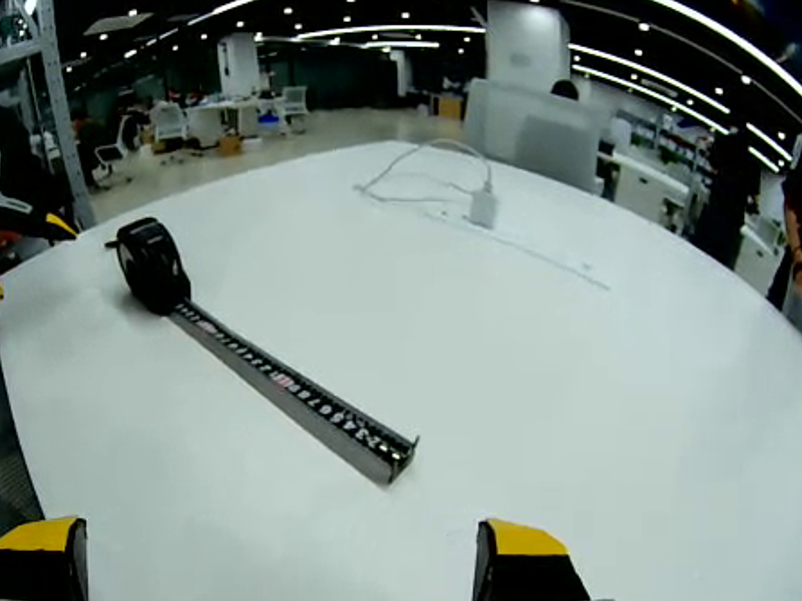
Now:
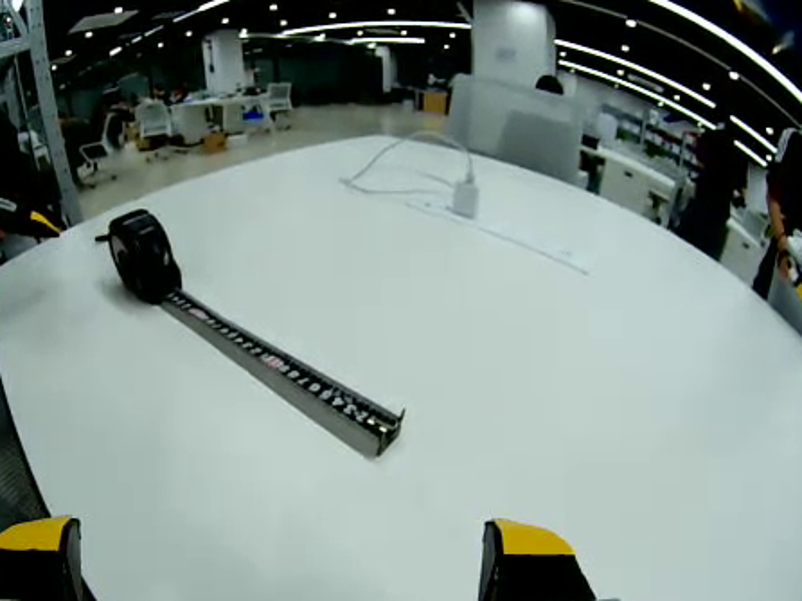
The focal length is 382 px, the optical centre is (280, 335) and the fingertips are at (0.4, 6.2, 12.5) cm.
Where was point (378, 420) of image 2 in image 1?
[391, 447]
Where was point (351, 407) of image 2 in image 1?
[363, 432]
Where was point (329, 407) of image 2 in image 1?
[341, 431]
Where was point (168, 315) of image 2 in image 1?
[176, 327]
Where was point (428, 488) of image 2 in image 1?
[440, 517]
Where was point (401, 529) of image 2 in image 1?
[411, 560]
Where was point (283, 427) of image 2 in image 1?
[291, 448]
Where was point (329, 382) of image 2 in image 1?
[341, 404]
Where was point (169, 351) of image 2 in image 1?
[177, 365]
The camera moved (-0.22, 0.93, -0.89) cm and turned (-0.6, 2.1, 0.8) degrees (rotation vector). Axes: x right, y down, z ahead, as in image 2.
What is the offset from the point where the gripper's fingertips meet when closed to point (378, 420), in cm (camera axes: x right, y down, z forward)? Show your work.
In image 1: (391, 447)
Lens distortion: too large to triangulate
Depth ≈ 21.9 cm
Right of the camera ≈ 5.9 cm
Down from the camera ≈ 5.1 cm
Offset = (right, down, depth) - fingertips = (5.9, 5.1, 21.9) - (0.4, 6.2, 12.5) = (5.5, -1.1, 9.4) cm
Between the fingers? no
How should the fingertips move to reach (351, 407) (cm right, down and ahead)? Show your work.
In image 1: (363, 432)
Lens distortion: too large to triangulate
Depth ≈ 23.2 cm
Right of the camera ≈ 4.4 cm
Down from the camera ≈ 4.5 cm
Offset = (right, down, depth) - fingertips = (4.4, 4.5, 23.2) - (0.4, 6.2, 12.5) = (4.0, -1.7, 10.7) cm
Between the fingers? no
